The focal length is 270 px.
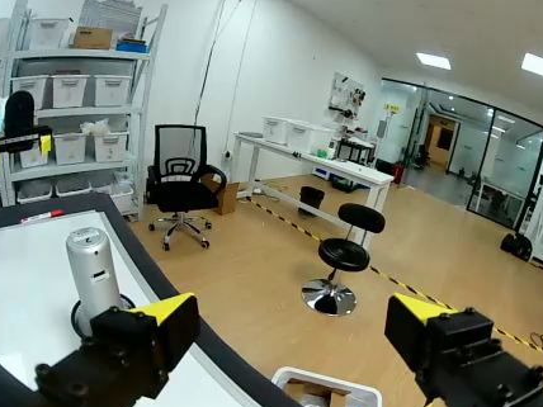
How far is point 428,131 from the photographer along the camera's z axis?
199.77 inches

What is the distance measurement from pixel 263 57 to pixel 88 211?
3.010m

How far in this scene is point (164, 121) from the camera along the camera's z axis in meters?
2.405

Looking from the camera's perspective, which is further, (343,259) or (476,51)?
(476,51)

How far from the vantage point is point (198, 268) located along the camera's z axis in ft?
5.786

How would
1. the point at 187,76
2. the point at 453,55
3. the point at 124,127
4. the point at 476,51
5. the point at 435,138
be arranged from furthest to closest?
the point at 435,138
the point at 453,55
the point at 476,51
the point at 187,76
the point at 124,127

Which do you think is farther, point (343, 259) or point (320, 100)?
point (320, 100)

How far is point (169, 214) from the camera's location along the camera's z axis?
2302 millimetres

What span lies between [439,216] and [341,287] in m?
3.105

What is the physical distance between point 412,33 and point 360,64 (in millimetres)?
1632

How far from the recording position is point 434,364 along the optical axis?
60 mm

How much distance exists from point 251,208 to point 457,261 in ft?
7.843

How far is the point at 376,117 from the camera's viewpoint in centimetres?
562.1

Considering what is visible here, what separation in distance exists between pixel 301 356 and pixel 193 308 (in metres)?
1.348

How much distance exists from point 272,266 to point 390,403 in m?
1.257

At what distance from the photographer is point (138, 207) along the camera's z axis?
2.102 m

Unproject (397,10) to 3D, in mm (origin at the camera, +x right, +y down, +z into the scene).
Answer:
(1579, -2492, 2487)

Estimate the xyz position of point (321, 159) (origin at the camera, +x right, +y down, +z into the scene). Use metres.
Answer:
(0.414, -0.369, 2.169)

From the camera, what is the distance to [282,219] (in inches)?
108.10

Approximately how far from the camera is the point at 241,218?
2.598m

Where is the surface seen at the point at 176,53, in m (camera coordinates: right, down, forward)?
(-0.947, -1.458, 2.212)

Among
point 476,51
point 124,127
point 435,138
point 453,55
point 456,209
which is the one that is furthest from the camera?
point 435,138
